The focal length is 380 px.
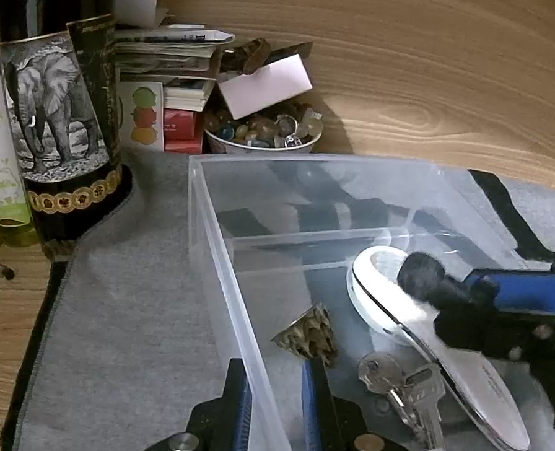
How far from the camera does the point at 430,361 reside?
0.184m

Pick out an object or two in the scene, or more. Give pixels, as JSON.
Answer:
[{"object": "clear plastic bin", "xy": [218, 259]}]

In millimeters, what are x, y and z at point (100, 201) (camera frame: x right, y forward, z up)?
(-112, 223, 18)

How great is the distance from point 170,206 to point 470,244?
208 millimetres

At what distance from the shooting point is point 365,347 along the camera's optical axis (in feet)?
0.670

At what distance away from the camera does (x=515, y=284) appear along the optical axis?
141 millimetres

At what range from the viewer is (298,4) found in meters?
0.332

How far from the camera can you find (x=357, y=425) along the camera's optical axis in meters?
0.081

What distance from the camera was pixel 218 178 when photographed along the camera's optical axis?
206 mm

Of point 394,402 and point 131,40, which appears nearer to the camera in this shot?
point 394,402

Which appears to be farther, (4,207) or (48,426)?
(4,207)

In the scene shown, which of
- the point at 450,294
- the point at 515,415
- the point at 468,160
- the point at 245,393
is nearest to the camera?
the point at 245,393

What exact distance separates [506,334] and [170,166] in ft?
0.828

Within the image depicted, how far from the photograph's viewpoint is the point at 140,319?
0.667ft

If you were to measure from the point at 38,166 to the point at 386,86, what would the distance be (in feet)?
1.147

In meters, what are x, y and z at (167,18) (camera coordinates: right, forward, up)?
(-0.099, 0.303, 0.194)

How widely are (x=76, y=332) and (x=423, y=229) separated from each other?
9.36 inches

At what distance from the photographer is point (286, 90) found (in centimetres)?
31.1
